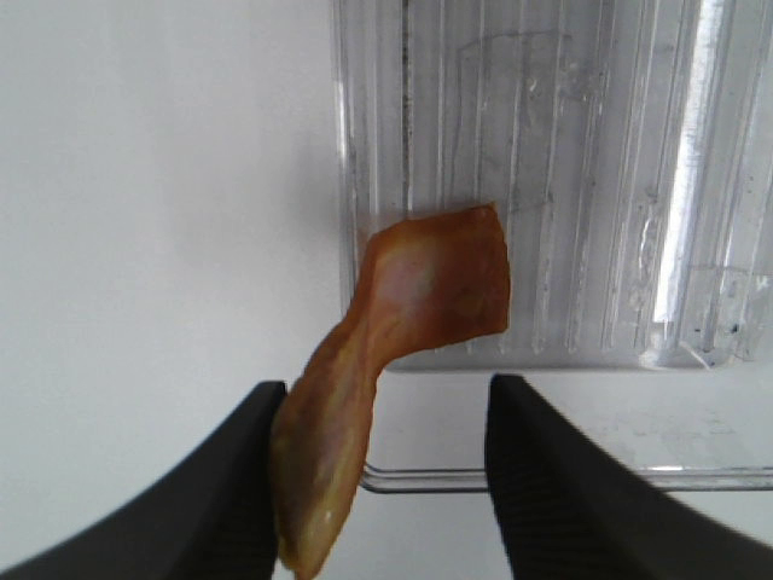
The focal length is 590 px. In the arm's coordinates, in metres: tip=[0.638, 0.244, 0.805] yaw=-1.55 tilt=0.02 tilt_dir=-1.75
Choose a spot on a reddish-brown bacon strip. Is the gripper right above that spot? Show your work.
Reddish-brown bacon strip: at (411, 295)
Going straight down, the gripper lands at: (377, 299)
Gap right in the picture ≈ 0.011 m
Gap up in the picture ≈ -0.002 m
Picture right, in the arm's axes = (cos(yaw), sin(yaw)) = (cos(-1.55), sin(-1.55)) = (0.021, -1.000)
Picture up, in the arm's axes = (-sin(yaw), cos(yaw)) = (1.000, 0.021)
Move = gap right · picture right + gap up · picture up = 0.011 · (0.021, -1.000) + (-0.002) · (1.000, 0.021) = (-0.002, -0.011) m
Target = tip + move = (0.638, 0.244) + (-0.002, -0.011) = (0.636, 0.233) m
Length of the move = √((-0.002)² + (-0.011)²) = 0.011 m
Lined up (within 0.02 m)? 0.011 < 0.02, so yes
